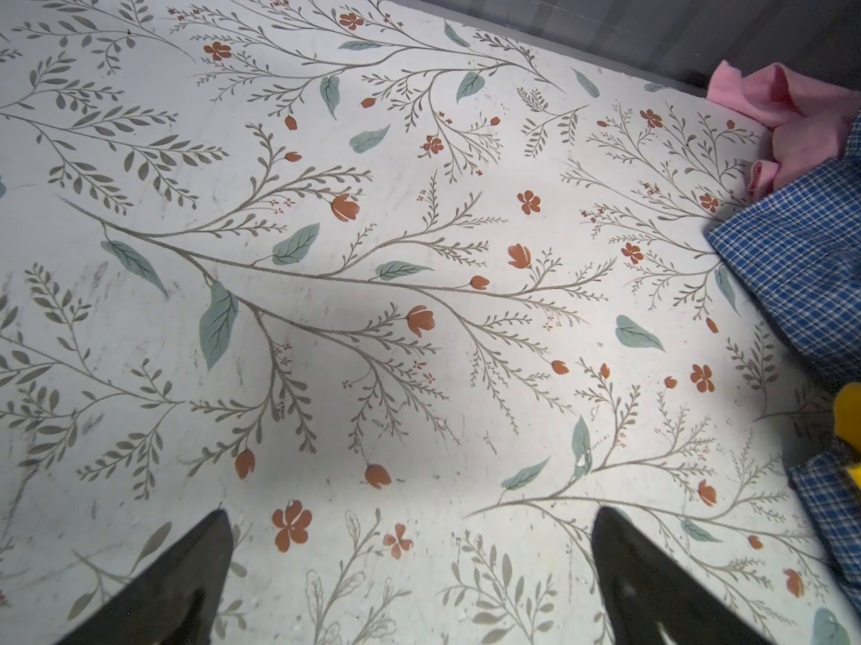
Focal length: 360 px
> Gripper fixed: must the cloth near x=821, y=117 move left to align with it?
Yes.
> are your jaws right of the blue checked garment near x=839, y=502?
No.
> Thinking about the cloth near x=821, y=117, would the blue checked garment near x=839, y=502 need to go farther away from the camera or closer to the camera to end up in the same spot?
Farther.
> To bring the blue checked garment near x=839, y=502 over to the cloth near x=821, y=117, does the robot need to move it down or up in the image?
Up.
